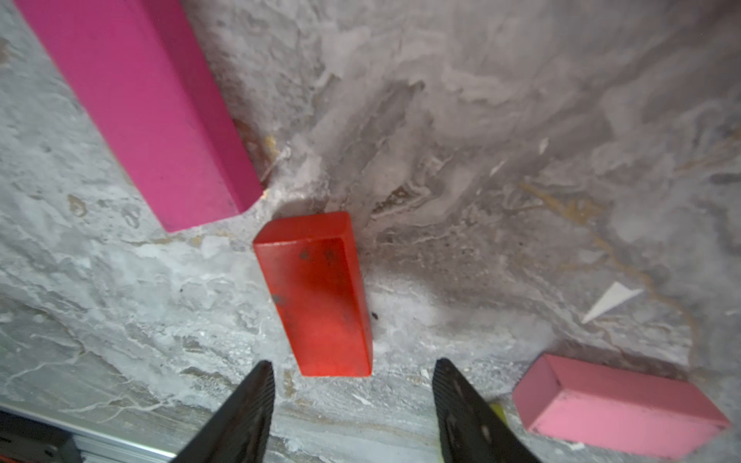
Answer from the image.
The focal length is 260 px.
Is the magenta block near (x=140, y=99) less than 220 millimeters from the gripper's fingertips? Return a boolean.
True
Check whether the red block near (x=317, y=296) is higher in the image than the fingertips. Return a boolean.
True
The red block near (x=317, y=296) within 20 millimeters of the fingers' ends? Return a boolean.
False
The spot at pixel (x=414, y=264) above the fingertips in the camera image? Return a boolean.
True
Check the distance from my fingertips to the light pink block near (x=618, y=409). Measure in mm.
93
